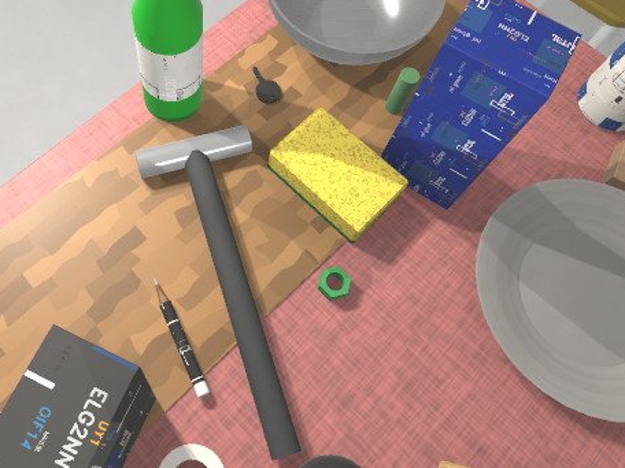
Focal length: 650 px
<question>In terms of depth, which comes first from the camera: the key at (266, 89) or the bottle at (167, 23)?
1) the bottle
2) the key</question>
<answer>1</answer>
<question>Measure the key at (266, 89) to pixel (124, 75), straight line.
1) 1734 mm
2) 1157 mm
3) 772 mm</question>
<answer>2</answer>
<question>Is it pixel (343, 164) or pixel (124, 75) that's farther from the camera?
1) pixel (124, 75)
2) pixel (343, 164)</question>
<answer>1</answer>
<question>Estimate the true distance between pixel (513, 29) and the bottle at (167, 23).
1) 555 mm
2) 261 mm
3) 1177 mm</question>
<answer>2</answer>
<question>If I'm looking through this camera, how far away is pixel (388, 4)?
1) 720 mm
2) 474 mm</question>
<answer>1</answer>
